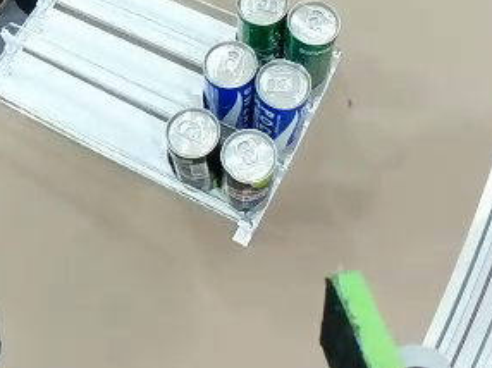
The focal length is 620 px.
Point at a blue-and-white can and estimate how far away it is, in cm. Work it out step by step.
Pixel: (282, 86)
Opposite edges: (255, 103), (306, 107)
Span in pixels = √((306 − 255)² + (107 − 103)²) = 51 px
Actual span ≈ 4.8 cm
Depth = focal length × actual span ÷ span in pixels = 620 × 4.8 ÷ 51 = 58.4 cm
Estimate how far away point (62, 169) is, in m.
0.701
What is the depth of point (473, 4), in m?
0.738
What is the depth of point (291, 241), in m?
0.641
